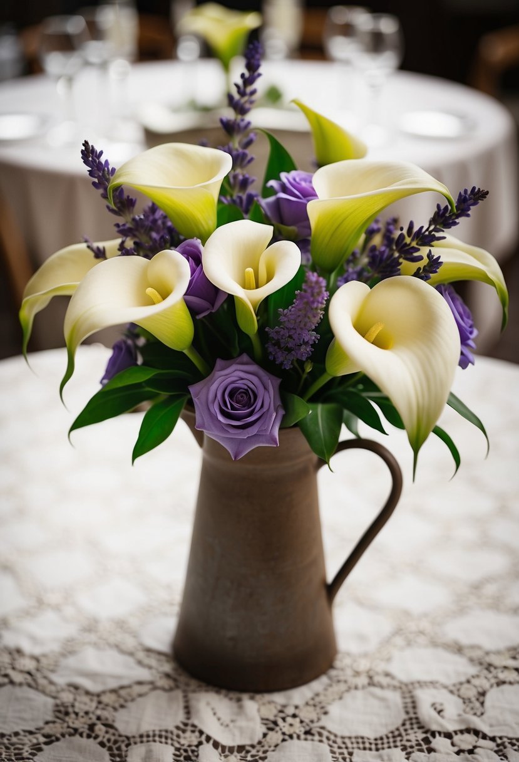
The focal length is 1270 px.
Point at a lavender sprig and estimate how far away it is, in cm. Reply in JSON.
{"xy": [242, 131], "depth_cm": 103.8}
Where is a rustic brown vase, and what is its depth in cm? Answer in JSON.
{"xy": [262, 566], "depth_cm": 102.5}
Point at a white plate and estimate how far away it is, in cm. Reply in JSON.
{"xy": [434, 124], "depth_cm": 256.6}
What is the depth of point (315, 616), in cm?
106.1
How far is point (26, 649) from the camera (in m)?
1.120
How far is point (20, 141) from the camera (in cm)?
240.9
